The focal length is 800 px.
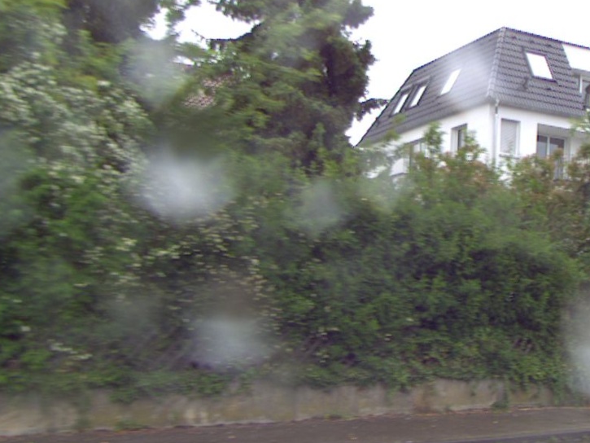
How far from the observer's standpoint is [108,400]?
935 cm

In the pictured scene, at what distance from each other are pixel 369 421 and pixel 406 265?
2.19m

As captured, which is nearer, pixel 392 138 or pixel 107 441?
pixel 107 441

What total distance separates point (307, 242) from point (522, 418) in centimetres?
364

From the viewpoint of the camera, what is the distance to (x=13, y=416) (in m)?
8.89

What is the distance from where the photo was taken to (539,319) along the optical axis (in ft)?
40.0

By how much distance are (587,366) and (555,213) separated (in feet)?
9.08

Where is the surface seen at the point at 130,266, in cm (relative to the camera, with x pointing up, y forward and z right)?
(-53, 962, -191)

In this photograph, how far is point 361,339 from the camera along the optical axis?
10.8m

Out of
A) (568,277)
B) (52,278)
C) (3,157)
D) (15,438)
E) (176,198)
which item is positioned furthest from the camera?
(568,277)

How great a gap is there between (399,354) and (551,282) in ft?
9.79

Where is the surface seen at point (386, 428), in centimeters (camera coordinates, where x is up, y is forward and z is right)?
(-237, 934, 109)

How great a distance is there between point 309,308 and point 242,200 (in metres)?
1.61

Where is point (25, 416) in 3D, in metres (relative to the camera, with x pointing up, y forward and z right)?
(-2.07, 8.93, -2.96)

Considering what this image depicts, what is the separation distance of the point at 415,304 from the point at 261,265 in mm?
2456

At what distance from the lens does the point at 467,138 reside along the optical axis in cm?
1184

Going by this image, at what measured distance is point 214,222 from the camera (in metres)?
9.97

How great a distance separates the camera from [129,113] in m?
9.02

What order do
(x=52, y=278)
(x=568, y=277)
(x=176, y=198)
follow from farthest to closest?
(x=568, y=277) > (x=176, y=198) > (x=52, y=278)

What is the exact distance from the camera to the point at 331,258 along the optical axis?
10640 millimetres

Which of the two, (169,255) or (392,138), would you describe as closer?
(169,255)

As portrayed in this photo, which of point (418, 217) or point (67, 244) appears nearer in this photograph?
point (67, 244)

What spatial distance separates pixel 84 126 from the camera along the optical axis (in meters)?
10.1
